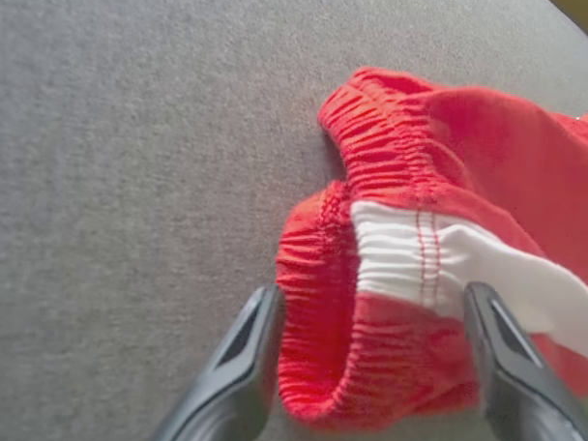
The depth at point [315, 301] is 12 centimetres.
The depth at point [161, 31] is 14 centimetres.
The depth at point [567, 209] is 16 centimetres.
The depth at point [58, 240] is 11 centimetres.
The depth at point [89, 26] is 13 centimetres.
The depth at point [554, 17] is 43 centimetres.
